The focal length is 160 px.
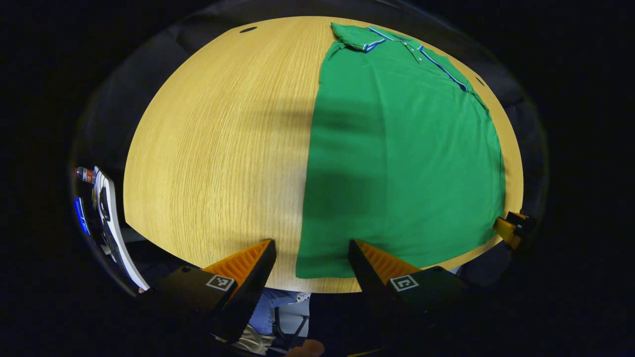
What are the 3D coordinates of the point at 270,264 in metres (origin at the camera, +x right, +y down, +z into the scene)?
(-0.041, 0.083, 0.121)

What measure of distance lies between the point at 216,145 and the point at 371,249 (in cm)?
19.8

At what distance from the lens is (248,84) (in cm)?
15.9

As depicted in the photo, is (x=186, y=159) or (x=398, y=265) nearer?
(x=398, y=265)

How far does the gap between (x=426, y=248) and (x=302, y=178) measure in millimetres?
166

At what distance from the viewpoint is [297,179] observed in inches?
5.80

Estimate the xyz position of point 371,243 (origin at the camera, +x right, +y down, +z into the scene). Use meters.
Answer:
(0.054, 0.067, 0.138)

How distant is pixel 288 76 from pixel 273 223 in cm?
20.3

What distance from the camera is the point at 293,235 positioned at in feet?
0.465

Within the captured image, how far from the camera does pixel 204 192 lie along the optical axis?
0.473 ft

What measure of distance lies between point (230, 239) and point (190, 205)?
0.068 metres

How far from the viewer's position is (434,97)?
15.6 centimetres

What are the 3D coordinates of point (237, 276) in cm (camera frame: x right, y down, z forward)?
(-5.0, 6.8, 7.5)

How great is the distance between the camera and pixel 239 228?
0.465ft

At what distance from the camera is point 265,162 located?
0.488 feet

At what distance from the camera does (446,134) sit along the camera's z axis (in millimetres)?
150

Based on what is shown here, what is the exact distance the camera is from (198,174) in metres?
0.146

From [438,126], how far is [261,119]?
22.3cm

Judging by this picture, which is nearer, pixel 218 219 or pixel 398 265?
pixel 398 265

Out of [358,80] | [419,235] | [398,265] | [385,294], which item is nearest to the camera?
[385,294]

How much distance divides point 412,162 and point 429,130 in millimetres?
62

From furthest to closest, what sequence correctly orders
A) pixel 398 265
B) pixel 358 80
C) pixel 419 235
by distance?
pixel 358 80 → pixel 419 235 → pixel 398 265
